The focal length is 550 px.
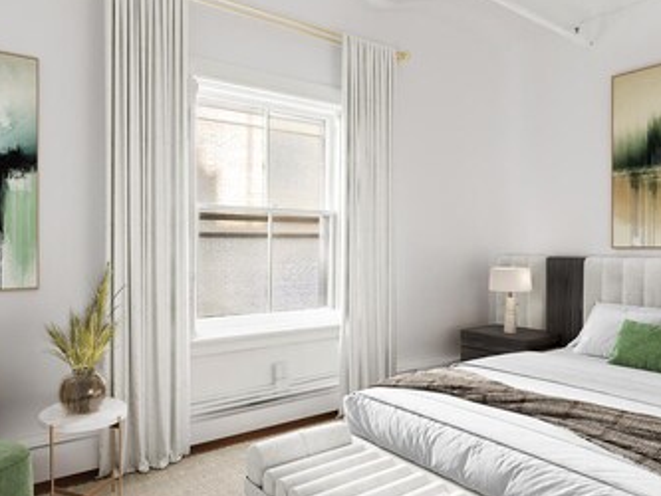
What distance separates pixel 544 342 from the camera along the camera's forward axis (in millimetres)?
4213

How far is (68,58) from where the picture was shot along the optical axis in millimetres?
3240

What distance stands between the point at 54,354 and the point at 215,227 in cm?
122

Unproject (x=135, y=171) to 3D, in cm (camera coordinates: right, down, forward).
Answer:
(-110, -44, 332)

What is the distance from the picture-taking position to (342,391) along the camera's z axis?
13.6 feet

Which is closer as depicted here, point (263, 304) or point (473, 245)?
point (263, 304)

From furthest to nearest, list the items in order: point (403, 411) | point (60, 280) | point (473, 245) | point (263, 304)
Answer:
point (473, 245) → point (263, 304) → point (60, 280) → point (403, 411)

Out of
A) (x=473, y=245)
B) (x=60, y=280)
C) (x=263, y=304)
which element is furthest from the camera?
(x=473, y=245)

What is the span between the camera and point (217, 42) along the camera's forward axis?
12.0ft

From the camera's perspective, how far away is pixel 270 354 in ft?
12.9

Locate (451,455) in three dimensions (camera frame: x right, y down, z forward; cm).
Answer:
(50, 85, 217)

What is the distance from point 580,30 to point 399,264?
8.24 ft

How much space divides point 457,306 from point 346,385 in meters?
1.38

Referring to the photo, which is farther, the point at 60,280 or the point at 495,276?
the point at 495,276

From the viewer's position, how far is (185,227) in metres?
3.50

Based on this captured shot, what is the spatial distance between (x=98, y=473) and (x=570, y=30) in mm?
4720

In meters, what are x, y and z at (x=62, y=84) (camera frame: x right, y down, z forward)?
(-1.46, -0.90, 3.23)

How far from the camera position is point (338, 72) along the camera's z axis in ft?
13.7

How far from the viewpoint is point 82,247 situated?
3278mm

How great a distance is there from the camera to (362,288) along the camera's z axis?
164 inches

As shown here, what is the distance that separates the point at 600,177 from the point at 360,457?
3259 millimetres

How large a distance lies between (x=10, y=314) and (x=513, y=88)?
437 cm

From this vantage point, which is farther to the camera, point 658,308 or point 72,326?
point 658,308
